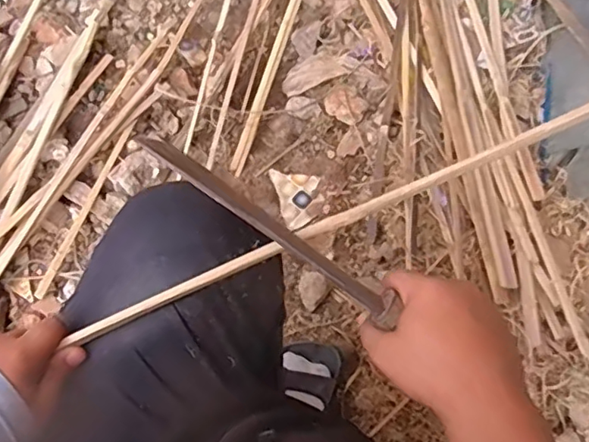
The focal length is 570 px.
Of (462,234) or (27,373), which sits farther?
(462,234)

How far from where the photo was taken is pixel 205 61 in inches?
42.08

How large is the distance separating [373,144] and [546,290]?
0.340 meters

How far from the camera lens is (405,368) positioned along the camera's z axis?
15.58 inches

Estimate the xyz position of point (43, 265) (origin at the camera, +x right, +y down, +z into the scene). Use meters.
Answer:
(-0.389, 0.069, 0.851)

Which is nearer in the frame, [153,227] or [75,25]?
[153,227]

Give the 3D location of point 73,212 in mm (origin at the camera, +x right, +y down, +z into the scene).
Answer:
(-354, -14, 887)

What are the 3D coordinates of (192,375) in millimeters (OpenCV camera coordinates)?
(-80, 121, 435)

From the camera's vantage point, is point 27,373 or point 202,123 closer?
point 27,373

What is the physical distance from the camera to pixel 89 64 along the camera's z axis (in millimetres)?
996

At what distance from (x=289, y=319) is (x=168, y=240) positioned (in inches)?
16.56

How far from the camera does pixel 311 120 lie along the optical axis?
989 millimetres

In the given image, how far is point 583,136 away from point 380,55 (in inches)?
13.35

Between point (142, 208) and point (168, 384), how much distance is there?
0.155 m

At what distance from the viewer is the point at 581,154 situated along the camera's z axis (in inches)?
36.72

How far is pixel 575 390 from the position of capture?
2.538 ft

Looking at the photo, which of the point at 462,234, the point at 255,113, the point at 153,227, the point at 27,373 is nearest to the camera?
the point at 27,373

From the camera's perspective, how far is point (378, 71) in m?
0.995

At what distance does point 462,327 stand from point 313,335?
18.39 inches

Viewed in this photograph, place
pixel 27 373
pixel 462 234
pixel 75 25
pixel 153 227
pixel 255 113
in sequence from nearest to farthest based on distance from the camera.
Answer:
pixel 27 373, pixel 153 227, pixel 462 234, pixel 255 113, pixel 75 25

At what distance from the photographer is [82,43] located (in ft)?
3.186

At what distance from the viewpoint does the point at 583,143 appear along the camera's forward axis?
90.3cm

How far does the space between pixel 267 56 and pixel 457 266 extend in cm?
49.0
